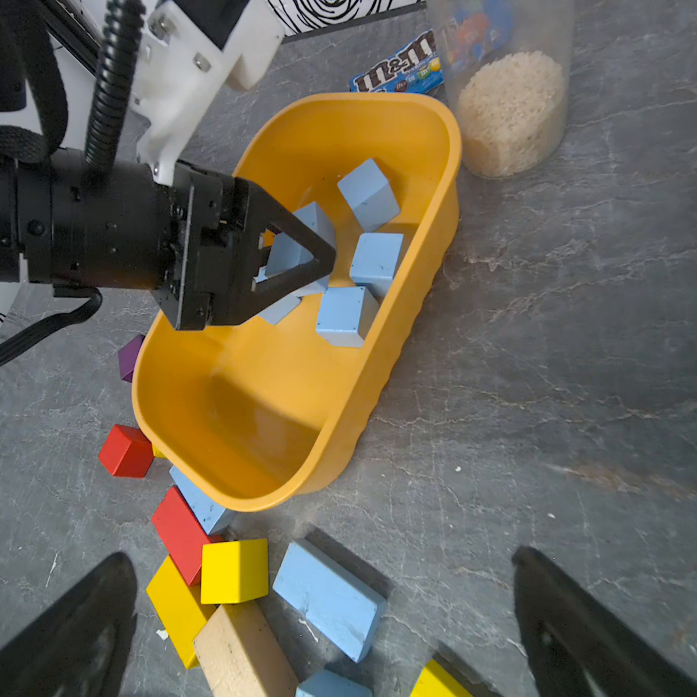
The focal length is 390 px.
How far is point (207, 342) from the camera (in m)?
0.309
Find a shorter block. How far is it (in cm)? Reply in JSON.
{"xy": [317, 586], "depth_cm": 21.7}
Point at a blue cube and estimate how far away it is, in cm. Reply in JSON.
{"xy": [375, 262], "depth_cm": 24.4}
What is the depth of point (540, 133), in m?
0.231
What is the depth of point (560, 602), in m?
0.077
